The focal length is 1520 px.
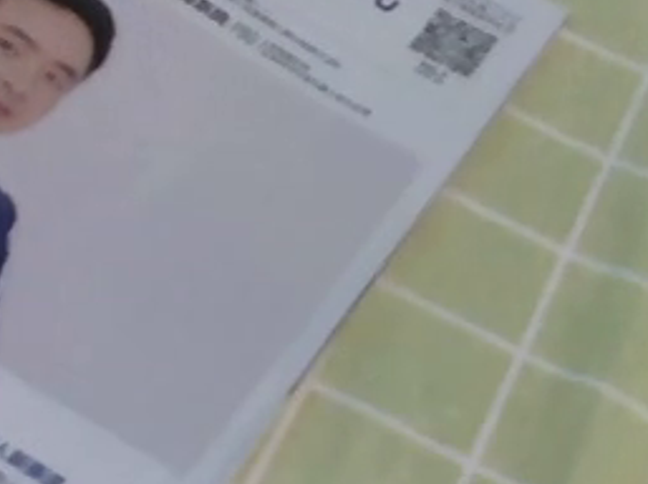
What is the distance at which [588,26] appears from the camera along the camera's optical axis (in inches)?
19.95

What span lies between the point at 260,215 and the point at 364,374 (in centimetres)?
5.6

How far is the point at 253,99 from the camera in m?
0.46

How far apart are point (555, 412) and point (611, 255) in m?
0.06

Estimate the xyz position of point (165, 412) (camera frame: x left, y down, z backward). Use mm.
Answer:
(41, 44, -396)

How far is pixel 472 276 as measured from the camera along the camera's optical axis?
44.3 cm

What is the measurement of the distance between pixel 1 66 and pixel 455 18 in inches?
5.67

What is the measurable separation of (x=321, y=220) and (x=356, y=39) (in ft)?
0.23

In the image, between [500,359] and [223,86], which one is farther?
[223,86]

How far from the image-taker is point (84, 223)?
16.65 inches

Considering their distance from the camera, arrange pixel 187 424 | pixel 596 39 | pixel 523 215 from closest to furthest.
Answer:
pixel 187 424 → pixel 523 215 → pixel 596 39

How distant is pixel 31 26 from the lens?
455 millimetres

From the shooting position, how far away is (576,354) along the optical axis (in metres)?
0.43

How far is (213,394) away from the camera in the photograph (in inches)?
15.83

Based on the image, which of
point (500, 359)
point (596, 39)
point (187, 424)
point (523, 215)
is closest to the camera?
point (187, 424)

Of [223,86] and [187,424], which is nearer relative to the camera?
[187,424]

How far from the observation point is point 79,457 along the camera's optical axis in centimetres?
38.4

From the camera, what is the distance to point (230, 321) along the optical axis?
1.364 feet

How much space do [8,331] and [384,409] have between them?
4.01 inches

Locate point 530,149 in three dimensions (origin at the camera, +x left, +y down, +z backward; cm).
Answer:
(-6.4, -2.8, -47.4)

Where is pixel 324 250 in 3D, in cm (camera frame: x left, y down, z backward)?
(0.0, 0.2, -43.5)

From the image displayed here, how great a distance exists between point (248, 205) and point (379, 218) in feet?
0.13
